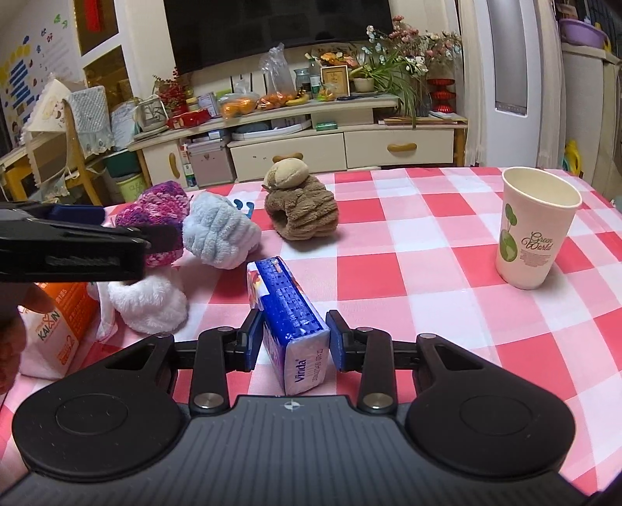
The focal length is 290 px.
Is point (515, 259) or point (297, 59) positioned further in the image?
point (297, 59)

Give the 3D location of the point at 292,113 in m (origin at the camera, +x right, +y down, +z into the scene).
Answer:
(-0.009, -0.572, 1.173)

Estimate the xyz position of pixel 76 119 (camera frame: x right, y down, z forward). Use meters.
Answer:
(-1.167, -0.674, 1.118)

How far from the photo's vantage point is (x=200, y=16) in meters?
1.110

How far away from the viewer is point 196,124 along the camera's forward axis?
1.216m

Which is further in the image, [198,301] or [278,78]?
[278,78]

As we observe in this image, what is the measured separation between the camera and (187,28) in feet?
3.777

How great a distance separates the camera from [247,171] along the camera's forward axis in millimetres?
1329

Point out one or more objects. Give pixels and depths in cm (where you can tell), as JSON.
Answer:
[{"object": "paper cup", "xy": [537, 230]}, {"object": "blue Vinda tissue pack", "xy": [292, 308], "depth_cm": 11.8}]

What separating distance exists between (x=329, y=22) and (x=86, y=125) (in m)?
1.392

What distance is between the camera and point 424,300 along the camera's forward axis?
188mm

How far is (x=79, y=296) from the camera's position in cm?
19.1

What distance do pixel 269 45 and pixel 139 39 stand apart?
83.1 centimetres

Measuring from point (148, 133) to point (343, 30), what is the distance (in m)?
1.135

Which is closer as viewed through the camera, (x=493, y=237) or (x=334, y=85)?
(x=493, y=237)

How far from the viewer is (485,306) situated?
0.557 ft

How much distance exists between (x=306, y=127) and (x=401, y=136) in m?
0.428

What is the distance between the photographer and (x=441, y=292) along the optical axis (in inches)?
7.50
